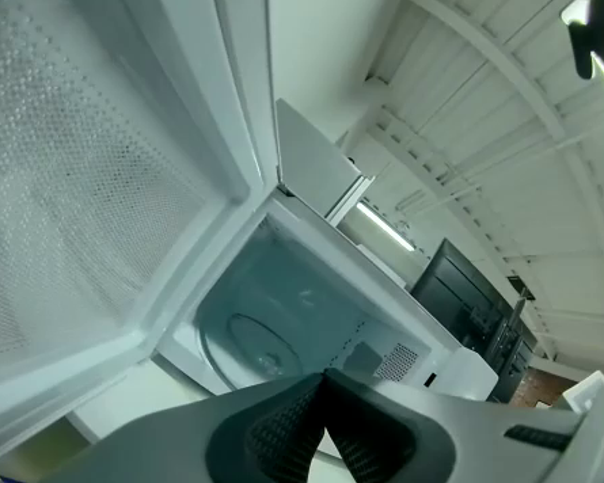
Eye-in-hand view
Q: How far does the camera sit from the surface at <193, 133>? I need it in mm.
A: ~86 mm
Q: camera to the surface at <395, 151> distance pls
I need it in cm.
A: ~236.4 cm
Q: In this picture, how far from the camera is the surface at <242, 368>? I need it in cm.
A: ~24.6 cm
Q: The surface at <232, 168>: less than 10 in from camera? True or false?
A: True
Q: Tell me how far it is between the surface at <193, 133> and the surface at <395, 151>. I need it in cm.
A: ~279.9 cm
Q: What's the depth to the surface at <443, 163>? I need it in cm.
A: ~205.7 cm
